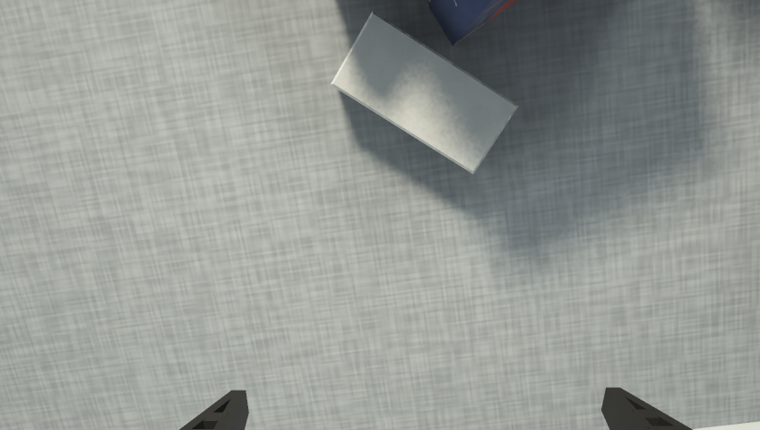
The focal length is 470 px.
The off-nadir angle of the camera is 12 degrees.
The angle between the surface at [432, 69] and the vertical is 90 degrees.
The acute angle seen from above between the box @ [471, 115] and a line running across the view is 32 degrees.
